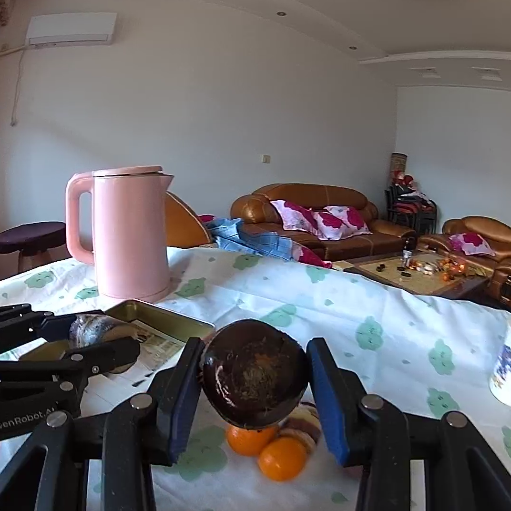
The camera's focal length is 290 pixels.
Prompt: Using depth, how far is the round dark-brown fruit seen at column 254, row 368 from the pink kettle seen at column 130, row 260? A rough figure will do. Answer in a sentence.
Response: As the crow flies, the round dark-brown fruit seen at column 254, row 368 to the pink kettle seen at column 130, row 260 is 16 inches.

Prompt: I need to know which of the round dark-brown fruit seen at column 254, row 368 and the pink kettle seen at column 130, row 260 is farther from the camera. Answer in a sentence.
Response: Of the two, the round dark-brown fruit seen at column 254, row 368 and the pink kettle seen at column 130, row 260, the farther is the pink kettle.

Prompt: Planning a pinch grasp: is the round dark-brown fruit seen at column 254, row 368 narrower than the 3 inches finger gap? Yes or no?
Response: yes

